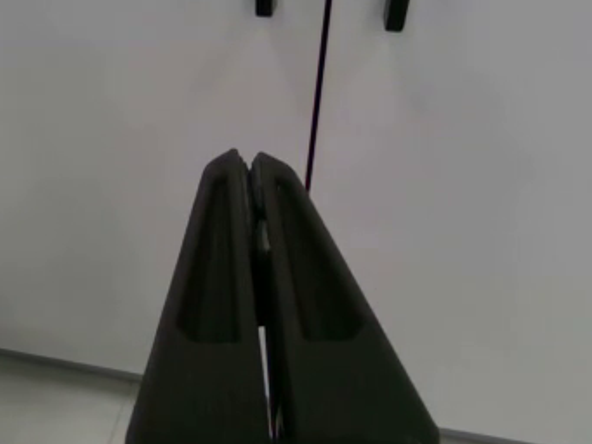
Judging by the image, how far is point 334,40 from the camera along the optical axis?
1.217ft

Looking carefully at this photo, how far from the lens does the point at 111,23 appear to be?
37.6 centimetres

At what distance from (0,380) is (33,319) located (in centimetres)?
19.0

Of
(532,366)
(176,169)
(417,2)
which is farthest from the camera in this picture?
(532,366)

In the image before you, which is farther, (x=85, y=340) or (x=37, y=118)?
(x=85, y=340)

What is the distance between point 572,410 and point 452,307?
0.20m

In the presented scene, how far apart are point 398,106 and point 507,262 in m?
0.18

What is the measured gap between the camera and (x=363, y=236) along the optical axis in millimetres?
491

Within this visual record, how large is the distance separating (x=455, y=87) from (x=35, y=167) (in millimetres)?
349

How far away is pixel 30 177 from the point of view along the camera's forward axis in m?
0.48

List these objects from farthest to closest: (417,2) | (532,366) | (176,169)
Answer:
(532,366) → (176,169) → (417,2)

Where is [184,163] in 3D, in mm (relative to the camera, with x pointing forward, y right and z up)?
(456, -92, 47)

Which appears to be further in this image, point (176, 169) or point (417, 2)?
point (176, 169)

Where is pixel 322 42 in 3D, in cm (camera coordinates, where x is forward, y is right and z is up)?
(37.3, 1.6, 11.8)

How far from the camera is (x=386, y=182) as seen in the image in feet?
1.47

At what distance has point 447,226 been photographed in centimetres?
47.4

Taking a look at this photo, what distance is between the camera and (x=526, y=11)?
0.35 metres

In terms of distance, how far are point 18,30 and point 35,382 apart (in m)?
0.55

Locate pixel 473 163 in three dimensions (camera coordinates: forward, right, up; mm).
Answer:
(430, 126, 42)

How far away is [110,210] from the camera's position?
500 millimetres

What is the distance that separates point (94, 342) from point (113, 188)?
25.3 centimetres

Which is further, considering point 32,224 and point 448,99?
point 32,224

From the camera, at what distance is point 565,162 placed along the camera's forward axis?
1.389 ft
